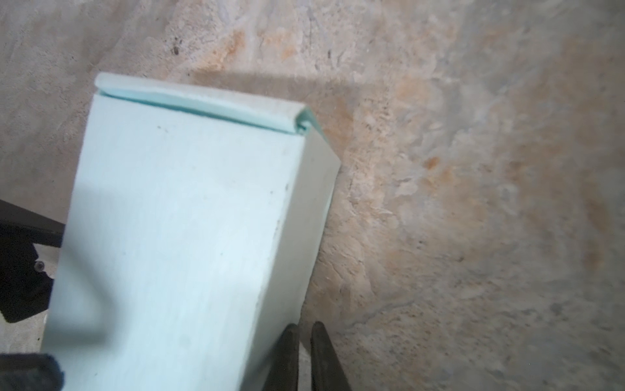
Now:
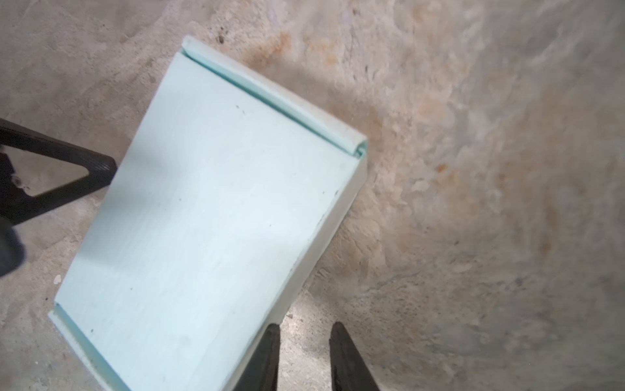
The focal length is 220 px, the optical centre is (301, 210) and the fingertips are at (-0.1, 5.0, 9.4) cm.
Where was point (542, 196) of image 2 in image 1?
[579, 187]
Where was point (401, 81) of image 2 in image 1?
[371, 61]
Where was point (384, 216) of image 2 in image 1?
[365, 230]
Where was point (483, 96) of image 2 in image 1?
[478, 63]
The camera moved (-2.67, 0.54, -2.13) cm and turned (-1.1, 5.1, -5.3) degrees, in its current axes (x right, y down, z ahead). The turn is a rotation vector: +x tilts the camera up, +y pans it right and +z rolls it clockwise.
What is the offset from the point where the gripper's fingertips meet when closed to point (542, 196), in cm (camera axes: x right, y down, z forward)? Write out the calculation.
In image 1: (579, 187)
Lens distortion: small
With the camera's turn undone = (579, 187) rotated by (1.1, -5.1, 5.3) degrees = (534, 208)
Disparity in y = 208 − 196 = 12 px
Pixels from centre = 208 − 210 = -2 px
Depth = (focal length × move down − pixels from centre × move ahead) ÷ disparity = (220 × 0.54 − (-2) × (-2.13)) ÷ 12 = (118.8 − 4.26) ÷ 12 = 114.54 ÷ 12 = 9.5 cm
Right of the camera = (x − centre x) × depth ÷ focal length = (542 − 301) × 9.5 ÷ 220 = 10.4 cm
Down from the camera = (y − centre y) × depth ÷ focal length = (196 − 210) × 9.5 ÷ 220 = -0.6 cm
From the fingertips = (right, down, depth) − fingertips = (10.4, -0.6, 9.5) − (-0.1, 5.0, 9.4) = (10.5, -5.6, 0.1) cm
Between the fingers? no
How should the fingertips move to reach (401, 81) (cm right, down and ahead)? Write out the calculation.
In image 1: (371, 61)
Lens distortion: small
With the camera's turn undone = (371, 61) rotated by (1.1, -5.1, 5.3) degrees = (364, 65)
Disparity in x = 364 − 401 = -37 px
Pixels from centre = 364 − 301 = 63 px
Depth = (focal length × move right − pixels from centre × move ahead) ÷ disparity = (220 × (-2.67) − 63 × (-2.13)) ÷ (-37) = (-587.4 − (-134.19)) ÷ (-37) = -453.21 ÷ (-37) = 12.2 cm
Right of the camera ≈ 5.6 cm
Down from the camera ≈ -6.7 cm
From the fingertips = (right, down, depth) − fingertips = (5.6, -6.7, 12.2) − (-0.1, 5.0, 9.4) = (5.7, -11.7, 2.8) cm
Between the fingers? no
